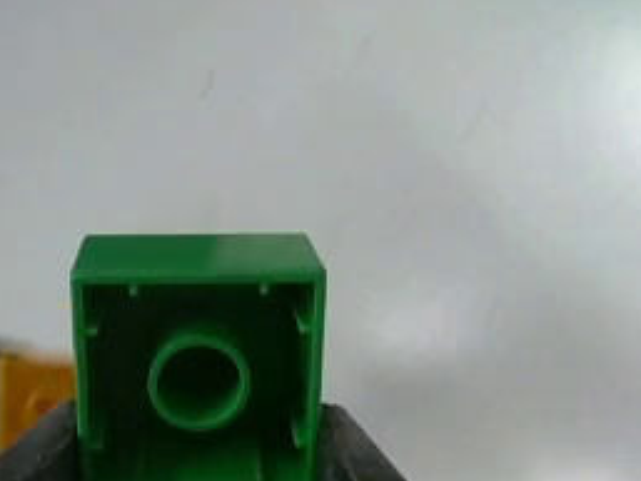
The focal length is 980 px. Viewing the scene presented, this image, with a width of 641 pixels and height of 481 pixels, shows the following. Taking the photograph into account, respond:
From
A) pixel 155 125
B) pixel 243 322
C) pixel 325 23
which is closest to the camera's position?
pixel 243 322

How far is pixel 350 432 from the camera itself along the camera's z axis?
0.127 meters

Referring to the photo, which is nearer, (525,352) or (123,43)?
(525,352)

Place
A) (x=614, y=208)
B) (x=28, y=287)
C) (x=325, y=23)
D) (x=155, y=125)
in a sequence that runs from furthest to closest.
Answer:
(x=28, y=287), (x=155, y=125), (x=325, y=23), (x=614, y=208)

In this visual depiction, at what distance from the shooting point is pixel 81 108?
518 mm

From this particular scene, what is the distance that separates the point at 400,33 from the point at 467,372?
140 mm

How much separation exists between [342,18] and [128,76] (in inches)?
5.18

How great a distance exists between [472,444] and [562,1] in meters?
0.162

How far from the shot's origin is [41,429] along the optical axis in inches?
4.94

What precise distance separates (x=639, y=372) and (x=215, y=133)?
221 mm

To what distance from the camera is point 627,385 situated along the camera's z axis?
32.7cm

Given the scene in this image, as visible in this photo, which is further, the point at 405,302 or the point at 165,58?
the point at 165,58

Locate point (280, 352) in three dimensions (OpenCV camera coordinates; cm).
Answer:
(-0.6, 1.5, 13.1)

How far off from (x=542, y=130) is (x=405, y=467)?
13.3cm

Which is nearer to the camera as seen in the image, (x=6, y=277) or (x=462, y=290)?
(x=462, y=290)

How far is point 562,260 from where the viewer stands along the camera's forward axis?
34.7cm

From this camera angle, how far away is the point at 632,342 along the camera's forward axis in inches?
12.92

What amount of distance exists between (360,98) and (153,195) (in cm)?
12.2

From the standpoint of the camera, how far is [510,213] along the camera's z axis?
362mm

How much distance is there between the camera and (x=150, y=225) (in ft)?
1.551

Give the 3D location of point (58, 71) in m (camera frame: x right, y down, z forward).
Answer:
(-0.144, -0.093, 0.535)

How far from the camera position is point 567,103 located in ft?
1.168

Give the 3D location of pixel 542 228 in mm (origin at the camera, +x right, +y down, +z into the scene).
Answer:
(77, -4, 354)
